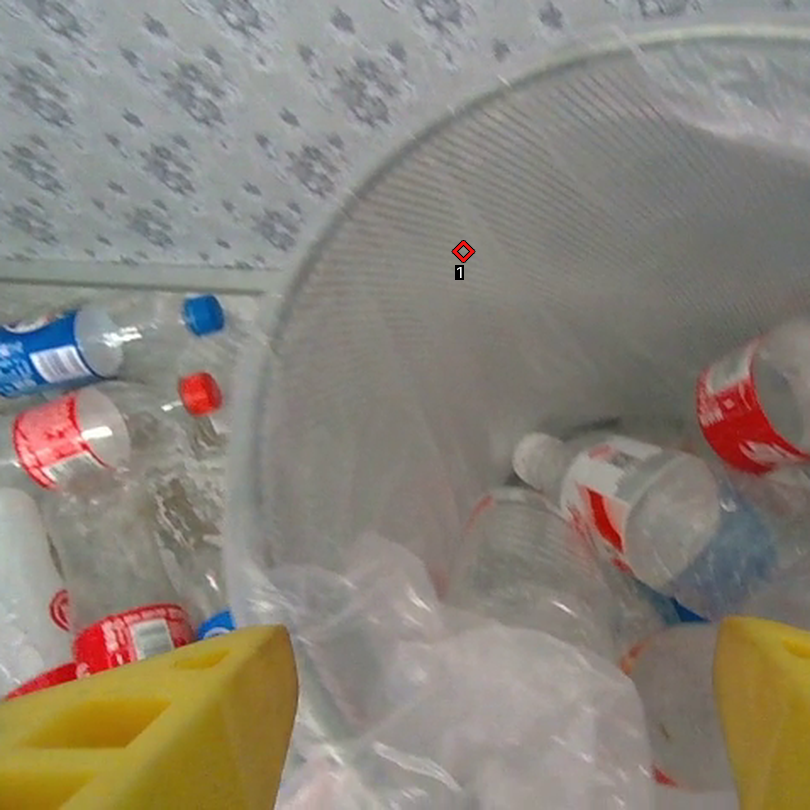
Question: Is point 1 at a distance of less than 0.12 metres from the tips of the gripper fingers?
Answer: no

